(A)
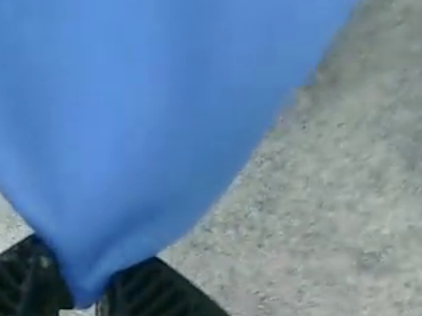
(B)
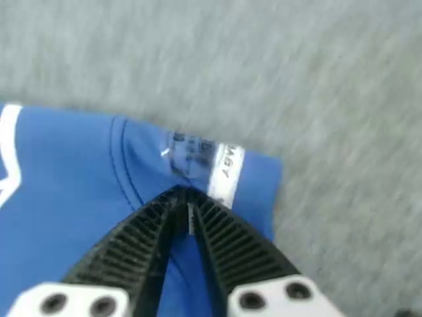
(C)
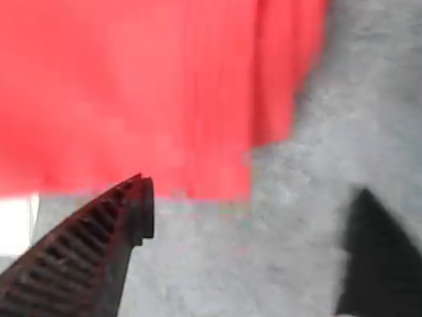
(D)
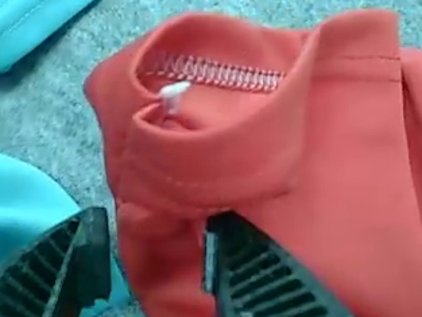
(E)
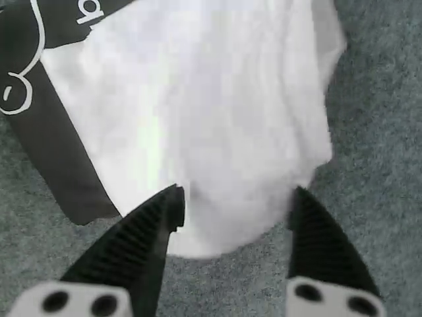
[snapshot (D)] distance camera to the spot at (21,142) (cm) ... 18.5
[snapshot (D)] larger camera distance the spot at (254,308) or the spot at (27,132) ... spot at (27,132)
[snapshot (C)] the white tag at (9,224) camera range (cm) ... 17.9
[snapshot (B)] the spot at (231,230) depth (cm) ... 10.3
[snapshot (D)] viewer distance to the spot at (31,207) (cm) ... 16.1
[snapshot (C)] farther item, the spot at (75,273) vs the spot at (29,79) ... spot at (29,79)
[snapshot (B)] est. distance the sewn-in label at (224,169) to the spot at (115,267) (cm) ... 5.3
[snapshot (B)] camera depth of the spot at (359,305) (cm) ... 13.5
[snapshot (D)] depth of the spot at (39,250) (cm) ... 11.5
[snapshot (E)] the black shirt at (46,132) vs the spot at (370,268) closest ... black shirt at (46,132)
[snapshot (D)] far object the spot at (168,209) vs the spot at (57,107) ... spot at (57,107)
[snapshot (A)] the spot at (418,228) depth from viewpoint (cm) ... 20.9
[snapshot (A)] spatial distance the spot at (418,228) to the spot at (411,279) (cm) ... 2.3
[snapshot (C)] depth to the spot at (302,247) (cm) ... 18.3
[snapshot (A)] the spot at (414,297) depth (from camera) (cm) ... 22.7
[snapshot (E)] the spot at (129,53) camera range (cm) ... 17.9
